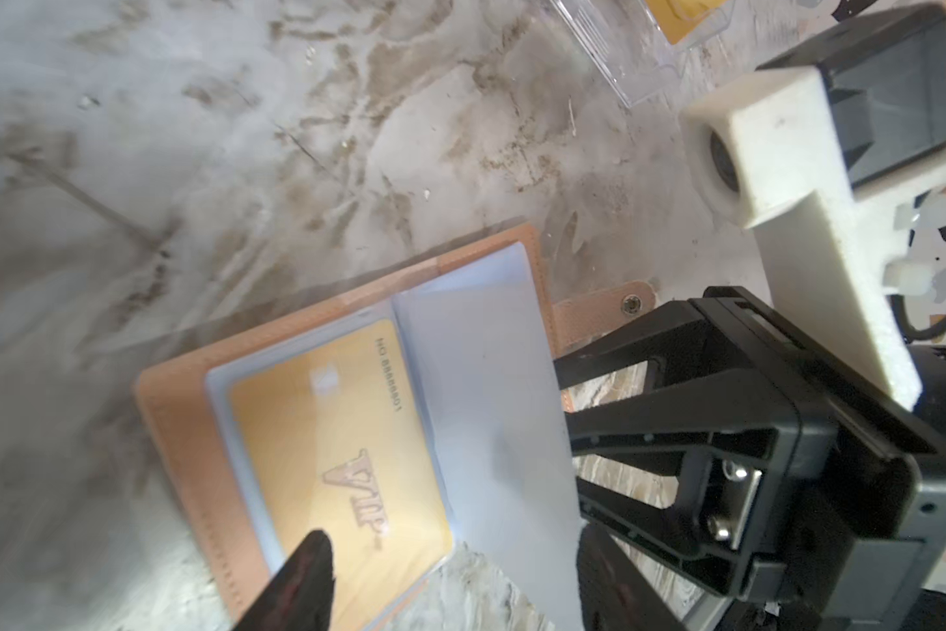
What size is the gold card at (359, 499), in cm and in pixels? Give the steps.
Real size ≈ 9.0 cm
Endpoints: (306, 351), (396, 599)
Size in pixels = √((396 − 306)² + (599 − 351)²) = 264 px
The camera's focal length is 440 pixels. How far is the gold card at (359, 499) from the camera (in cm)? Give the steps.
Depth = focal length × real size / size in pixels = 440 × 9.0 / 264 = 15.0 cm
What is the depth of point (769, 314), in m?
0.15
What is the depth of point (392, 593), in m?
0.16
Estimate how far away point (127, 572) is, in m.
0.11
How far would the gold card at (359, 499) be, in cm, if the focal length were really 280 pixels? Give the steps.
Depth = focal length × real size / size in pixels = 280 × 9.0 / 264 = 9.5 cm
